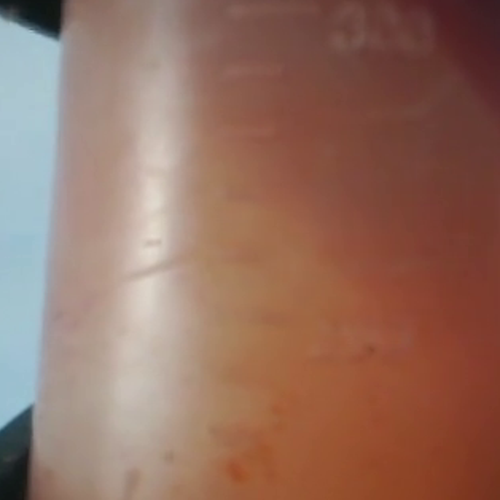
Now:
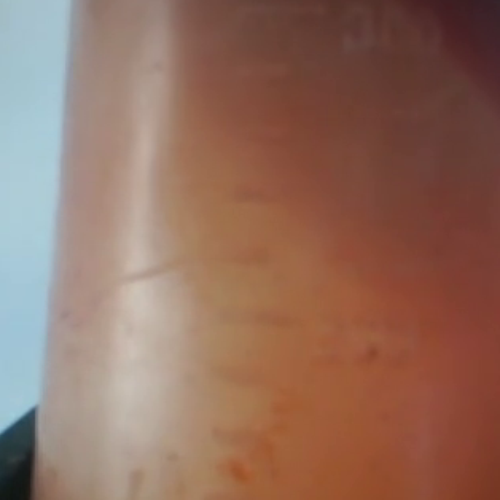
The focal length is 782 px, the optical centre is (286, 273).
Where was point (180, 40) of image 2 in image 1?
moved
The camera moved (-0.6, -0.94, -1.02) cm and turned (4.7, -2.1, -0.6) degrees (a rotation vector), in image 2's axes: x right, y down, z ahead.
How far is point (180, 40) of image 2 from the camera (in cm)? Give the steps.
In image 1: it moved, so can't triangulate
Depth by eye ≈ 8.1 cm
